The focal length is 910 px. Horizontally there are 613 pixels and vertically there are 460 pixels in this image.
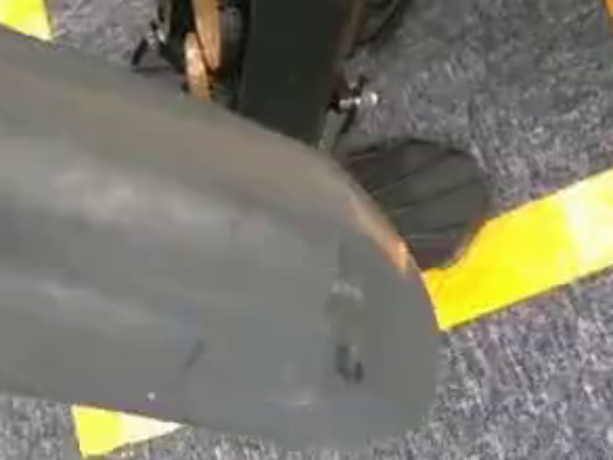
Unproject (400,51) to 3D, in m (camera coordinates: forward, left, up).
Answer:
(0.732, -0.067, 0.134)

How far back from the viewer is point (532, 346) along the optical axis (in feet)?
2.07

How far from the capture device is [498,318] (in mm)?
645

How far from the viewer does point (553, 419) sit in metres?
0.61

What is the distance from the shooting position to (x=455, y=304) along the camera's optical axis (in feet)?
2.15

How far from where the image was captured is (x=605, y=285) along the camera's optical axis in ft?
2.07

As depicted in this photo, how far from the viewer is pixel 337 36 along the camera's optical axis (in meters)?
0.41

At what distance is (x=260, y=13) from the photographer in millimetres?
377

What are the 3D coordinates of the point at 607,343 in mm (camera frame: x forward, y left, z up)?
(618, -190, -75)

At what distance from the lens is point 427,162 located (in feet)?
2.25

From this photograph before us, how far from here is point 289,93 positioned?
1.430 ft
